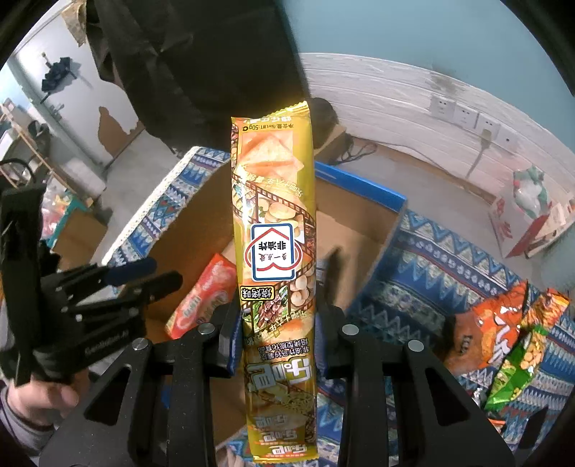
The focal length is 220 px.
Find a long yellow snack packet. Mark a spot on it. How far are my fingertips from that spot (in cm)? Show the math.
Where the fingertips would meet: at (280, 293), depth ≈ 12.9 cm
Long yellow snack packet: at (272, 148), depth ≈ 9.6 cm
Forward = object depth − fingertip depth = 9.6 − 12.9 = -3.3 cm
Right of the fingertips ≈ -0.4 cm
Down from the fingertips ≈ -7.5 cm
Straight-line distance = √(forward² + right² + down²) = √((-3.3)² + (-0.4)² + (-7.5)²) = 8.2 cm
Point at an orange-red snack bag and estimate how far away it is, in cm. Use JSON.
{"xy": [214, 289], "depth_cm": 29.5}
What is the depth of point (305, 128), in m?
0.100
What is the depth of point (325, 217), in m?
0.326
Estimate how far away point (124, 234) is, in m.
0.456
